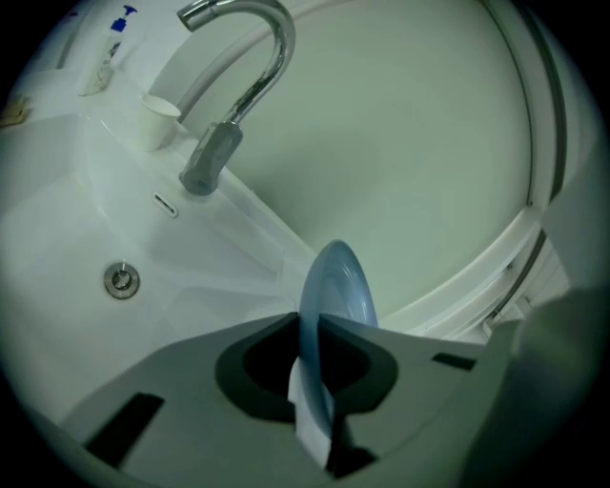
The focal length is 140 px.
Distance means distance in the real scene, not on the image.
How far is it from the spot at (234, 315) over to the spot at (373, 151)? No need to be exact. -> Approximately 559 mm
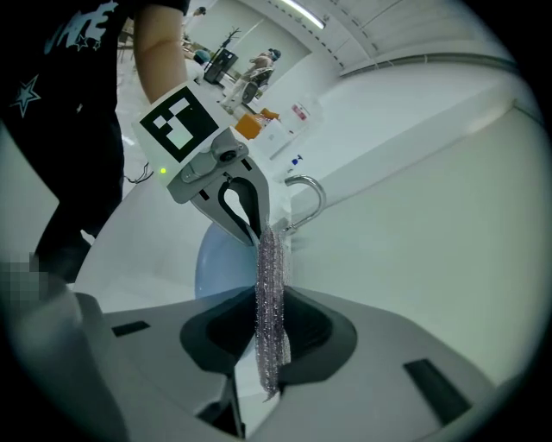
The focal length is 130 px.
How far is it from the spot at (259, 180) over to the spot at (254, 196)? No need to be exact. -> Approximately 22 mm
